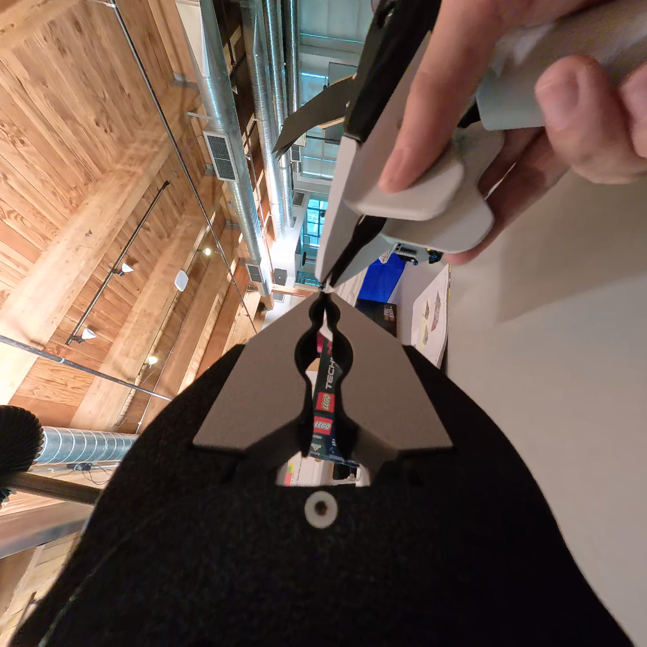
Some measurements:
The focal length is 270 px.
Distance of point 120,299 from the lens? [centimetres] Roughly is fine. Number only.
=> 334
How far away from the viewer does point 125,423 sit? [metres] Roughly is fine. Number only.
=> 3.81
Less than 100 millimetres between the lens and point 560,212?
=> No
